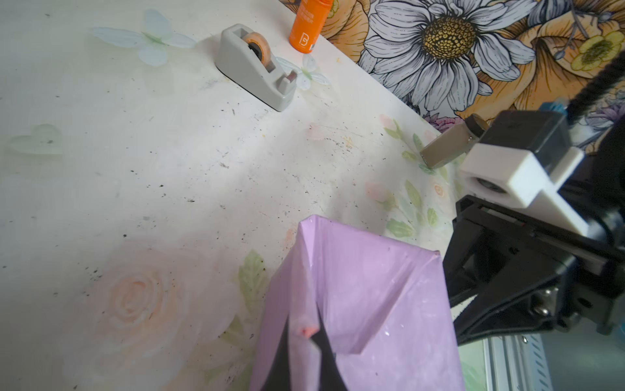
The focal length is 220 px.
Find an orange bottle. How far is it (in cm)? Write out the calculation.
Position in the image: (317, 17)
Endpoints: (295, 18), (322, 27)
Span in pixels = √((322 − 295)² + (27 − 18)²) = 28 px
Real span ≈ 5.2 cm
Depth = focal length × real span ÷ span in pixels = 220 × 5.2 ÷ 28 = 40.9 cm
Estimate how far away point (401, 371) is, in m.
0.096
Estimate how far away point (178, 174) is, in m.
0.230
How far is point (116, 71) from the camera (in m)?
0.256
